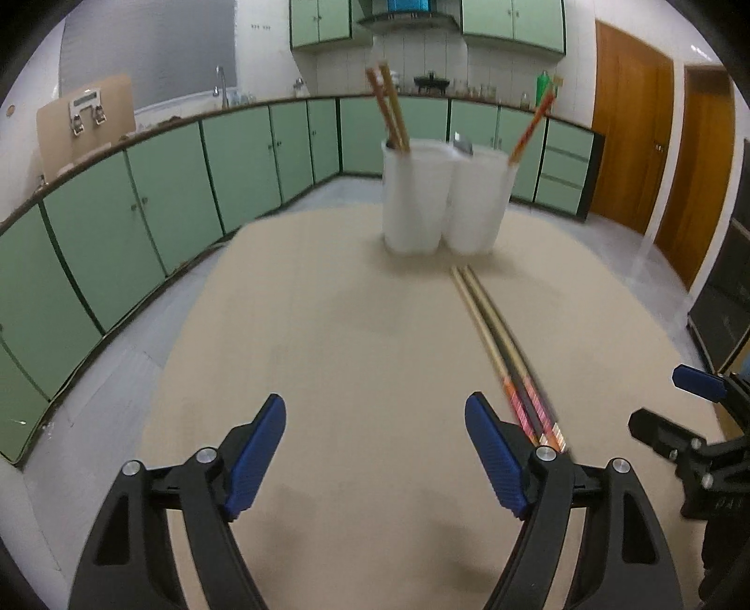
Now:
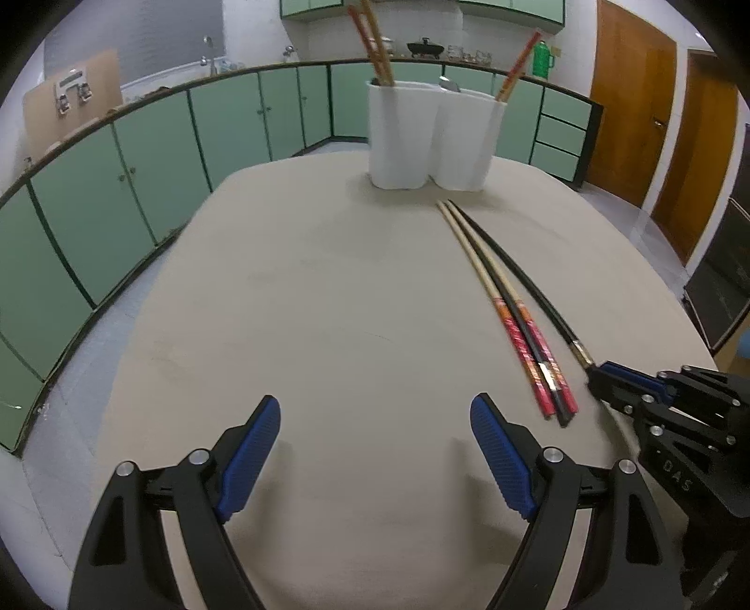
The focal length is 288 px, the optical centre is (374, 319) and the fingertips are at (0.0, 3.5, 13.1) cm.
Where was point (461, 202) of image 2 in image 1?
[473, 269]
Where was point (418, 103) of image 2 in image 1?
[434, 172]
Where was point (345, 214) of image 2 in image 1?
[360, 284]
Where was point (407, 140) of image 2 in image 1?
[421, 206]
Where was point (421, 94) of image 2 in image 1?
[436, 162]
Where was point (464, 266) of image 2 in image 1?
[475, 342]
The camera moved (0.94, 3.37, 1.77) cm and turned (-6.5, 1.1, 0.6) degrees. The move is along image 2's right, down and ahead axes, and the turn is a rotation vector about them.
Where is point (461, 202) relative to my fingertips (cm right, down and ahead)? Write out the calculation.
Match in image 1: (473, 269)
Lens distortion: too large to triangulate
Estimated depth: about 28.8 cm
Right of the camera: about 9.6 cm
Down from the camera: about -12.8 cm
Offset = (right, down, depth) - fingertips = (9.6, -12.8, 28.8) - (0.0, 3.5, 13.1) = (9.6, -16.3, 15.7) cm
Between the fingers? no
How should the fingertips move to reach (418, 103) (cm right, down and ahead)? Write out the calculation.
Match in image 1: (434, 172)
Lens distortion: too large to triangulate
Estimated depth: about 21.7 cm
Right of the camera: about 4.2 cm
Down from the camera: about -20.7 cm
Offset = (right, down, depth) - fingertips = (4.2, -20.7, 21.7) - (0.0, 3.5, 13.1) = (4.2, -24.2, 8.6) cm
Between the fingers? no
